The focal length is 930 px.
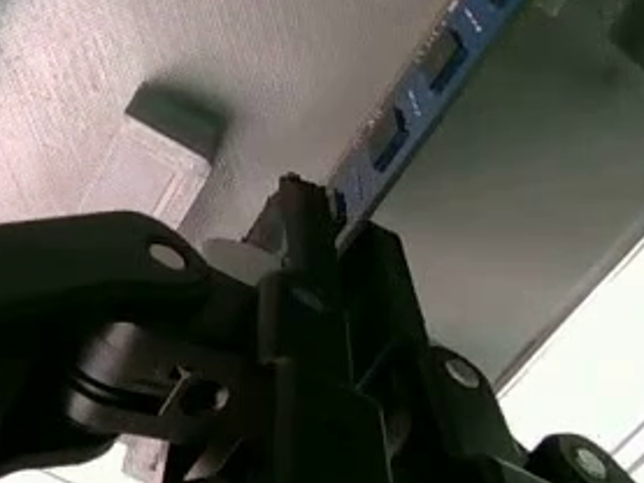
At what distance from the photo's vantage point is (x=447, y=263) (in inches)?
7.12

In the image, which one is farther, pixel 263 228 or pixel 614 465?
pixel 263 228

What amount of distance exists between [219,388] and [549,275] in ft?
0.30

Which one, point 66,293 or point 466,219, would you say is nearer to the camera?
point 66,293

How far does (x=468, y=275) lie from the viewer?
0.598 feet

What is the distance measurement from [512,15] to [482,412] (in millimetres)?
55

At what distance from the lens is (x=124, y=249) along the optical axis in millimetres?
112

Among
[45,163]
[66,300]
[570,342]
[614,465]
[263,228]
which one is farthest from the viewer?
[570,342]

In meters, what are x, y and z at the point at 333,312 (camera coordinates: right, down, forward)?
(0.001, 0.009, 0.119)

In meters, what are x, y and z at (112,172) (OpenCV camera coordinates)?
(-0.037, -0.012, 0.160)

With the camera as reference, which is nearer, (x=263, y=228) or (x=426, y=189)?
(x=263, y=228)

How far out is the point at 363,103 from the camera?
0.544ft

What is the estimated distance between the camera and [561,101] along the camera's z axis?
0.546 feet

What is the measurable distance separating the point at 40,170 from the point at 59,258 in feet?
0.24

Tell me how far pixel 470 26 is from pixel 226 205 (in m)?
0.06

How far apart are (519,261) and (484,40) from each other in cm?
5.9

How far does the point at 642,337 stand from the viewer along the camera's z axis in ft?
0.64

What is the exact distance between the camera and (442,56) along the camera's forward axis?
5.57 inches

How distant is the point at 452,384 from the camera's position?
12.4 cm

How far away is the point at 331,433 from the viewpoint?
3.66 inches

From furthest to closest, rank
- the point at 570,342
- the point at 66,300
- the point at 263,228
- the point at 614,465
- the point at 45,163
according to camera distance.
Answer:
the point at 570,342, the point at 45,163, the point at 263,228, the point at 614,465, the point at 66,300

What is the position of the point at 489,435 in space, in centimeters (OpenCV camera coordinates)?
(2.1, 2.4, 11.6)

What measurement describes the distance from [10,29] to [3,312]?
84 mm
